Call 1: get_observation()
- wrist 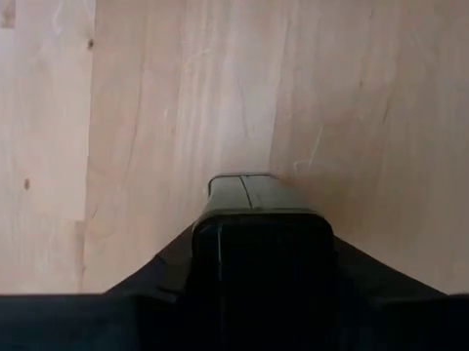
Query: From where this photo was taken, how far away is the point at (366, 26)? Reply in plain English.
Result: From where the picture was taken, the point at (366, 26) is about 13.2 cm away.
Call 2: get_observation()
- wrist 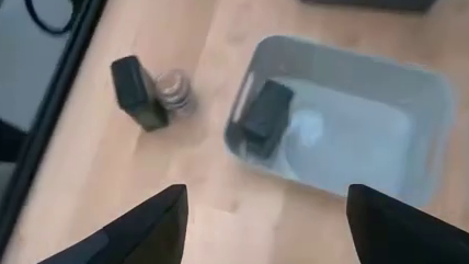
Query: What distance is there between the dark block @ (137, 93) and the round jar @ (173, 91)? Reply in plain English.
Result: The distance separating the dark block @ (137, 93) and the round jar @ (173, 91) is roughly 4.1 cm.
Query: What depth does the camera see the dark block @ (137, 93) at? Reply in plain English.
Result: From the lens, the dark block @ (137, 93) is about 36.2 cm away.
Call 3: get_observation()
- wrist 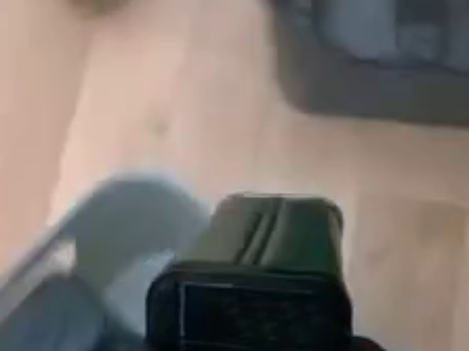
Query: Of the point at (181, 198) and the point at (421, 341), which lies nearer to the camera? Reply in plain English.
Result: Of the point at (181, 198) and the point at (421, 341), the camera is closer to the point at (181, 198).
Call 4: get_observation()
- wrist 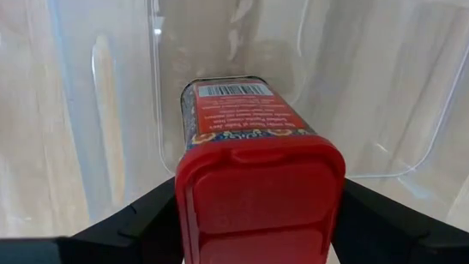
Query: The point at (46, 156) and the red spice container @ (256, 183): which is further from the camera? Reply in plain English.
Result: Between the point at (46, 156) and the red spice container @ (256, 183), the greater distance from the camera belongs to the point at (46, 156).
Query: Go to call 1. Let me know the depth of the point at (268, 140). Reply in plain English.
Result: The point at (268, 140) is at a depth of 14.4 cm.
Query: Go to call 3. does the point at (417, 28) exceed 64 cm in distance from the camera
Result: No
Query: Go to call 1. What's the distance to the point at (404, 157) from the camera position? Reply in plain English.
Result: In camera coordinates, the point at (404, 157) has a depth of 13.6 cm.
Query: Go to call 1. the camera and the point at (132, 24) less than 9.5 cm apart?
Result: No
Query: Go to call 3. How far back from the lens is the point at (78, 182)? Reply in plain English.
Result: Relative to the camera, the point at (78, 182) sits at a depth of 32.3 cm.
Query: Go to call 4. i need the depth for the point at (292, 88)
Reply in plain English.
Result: The distance from the camera to the point at (292, 88) is 15.5 cm.
